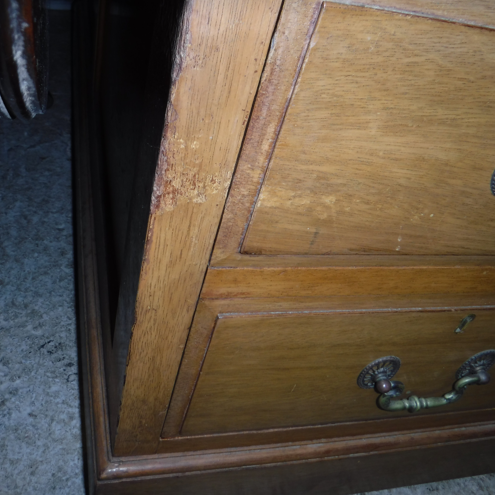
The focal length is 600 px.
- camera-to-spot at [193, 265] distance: 44 cm
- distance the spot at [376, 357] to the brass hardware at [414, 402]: 7 cm
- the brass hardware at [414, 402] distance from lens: 57 cm
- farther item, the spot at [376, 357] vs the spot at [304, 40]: the spot at [376, 357]
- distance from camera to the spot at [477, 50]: 37 cm
